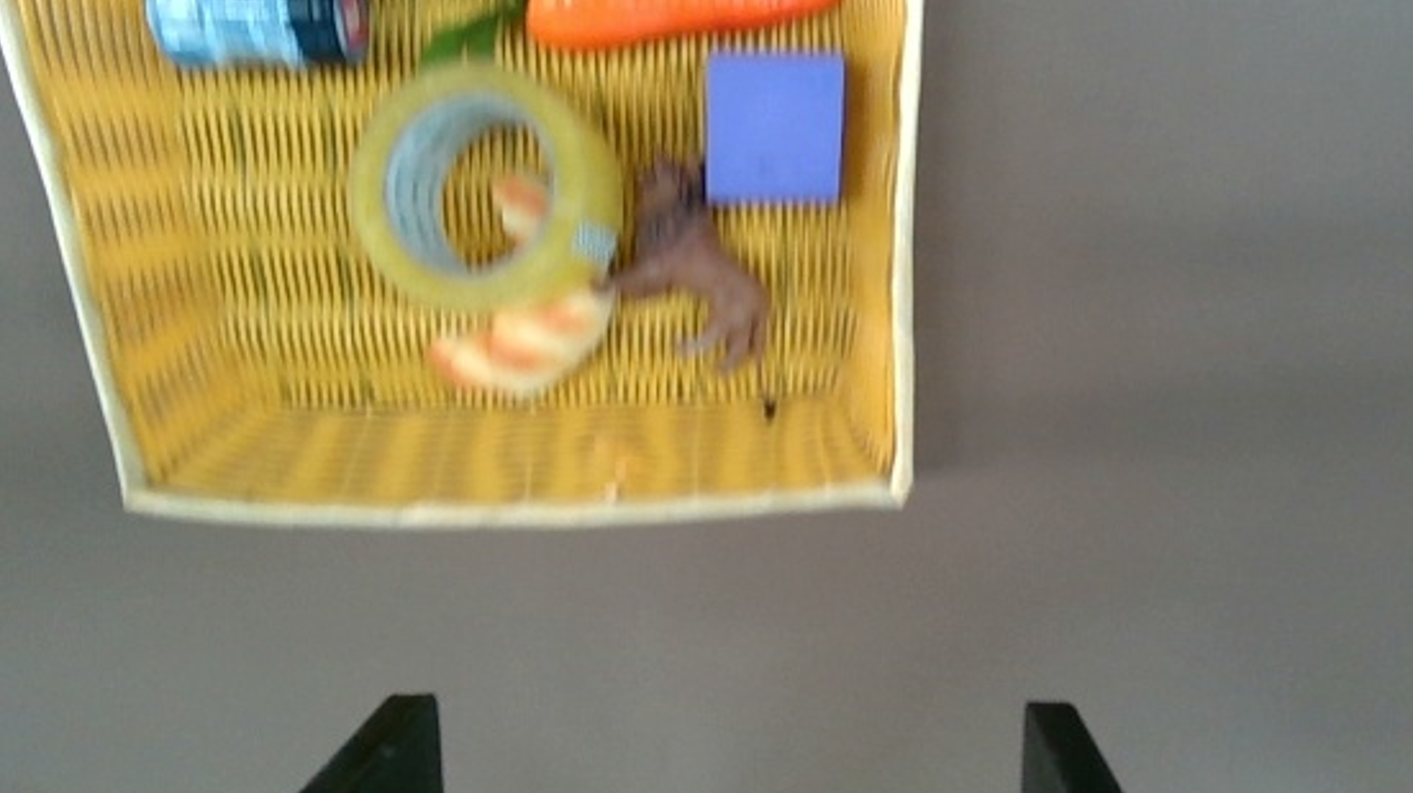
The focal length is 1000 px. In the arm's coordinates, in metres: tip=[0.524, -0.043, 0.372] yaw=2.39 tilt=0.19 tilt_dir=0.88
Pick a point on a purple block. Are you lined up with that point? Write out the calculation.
Purple block: pixel (775, 103)
Spot straight below the gripper: (768, 265)
Error right in the picture: about 0.005 m
Error up in the picture: about 0.084 m
Picture right, in the arm's axes = (cos(yaw), sin(yaw)) = (cos(2.39), sin(2.39)) = (-0.731, 0.683)
Picture up, in the arm's axes = (-sin(yaw), cos(yaw)) = (-0.683, -0.731)
Move = error right * picture right + error up * picture up = 0.005 * (-0.731, 0.683) + 0.084 * (-0.683, -0.731) = (-0.061, -0.058) m
Goal = tip + move = (0.524, -0.043) + (-0.061, -0.058) = (0.463, -0.101) m
Length of the move = sqrt((-0.061)^2 + (-0.058)^2) = 0.084 m
Lined up (within 0.02 m)? 0.084 >= 0.02, so no
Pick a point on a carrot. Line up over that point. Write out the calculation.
Carrot: pixel (585, 1)
Spot straight below the gripper: (768, 265)
Error right in the picture: about -0.078 m
Error up in the picture: about 0.128 m
Picture right, in the arm's axes = (cos(yaw), sin(yaw)) = (cos(2.39), sin(2.39)) = (-0.731, 0.683)
Picture up, in the arm's axes = (-sin(yaw), cos(yaw)) = (-0.683, -0.731)
Move = error right * picture right + error up * picture up = -0.078 * (-0.731, 0.683) + 0.128 * (-0.683, -0.731) = (-0.030, -0.147) m
Goal = tip + move = (0.524, -0.043) + (-0.030, -0.147) = (0.494, -0.190) m
Length of the move = sqrt((-0.030)^2 + (-0.147)^2) = 0.150 m
Lined up to begin with (within 0.02 m)? 0.150 >= 0.02, so no
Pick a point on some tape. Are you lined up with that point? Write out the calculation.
Tape: pixel (450, 103)
Spot straight below the gripper: (768, 265)
Error right in the picture: about -0.141 m
Error up in the picture: about 0.085 m
Picture right, in the arm's axes = (cos(yaw), sin(yaw)) = (cos(2.39), sin(2.39)) = (-0.731, 0.683)
Picture up, in the arm's axes = (-sin(yaw), cos(yaw)) = (-0.683, -0.731)
Move = error right * picture right + error up * picture up = -0.141 * (-0.731, 0.683) + 0.085 * (-0.683, -0.731) = (0.045, -0.158) m
Goal = tip + move = (0.524, -0.043) + (0.045, -0.158) = (0.569, -0.201) m
Length of the move = sqrt(0.045^2 + (-0.158)^2) = 0.164 m
Lined up (within 0.02 m)? 0.164 >= 0.02, so no
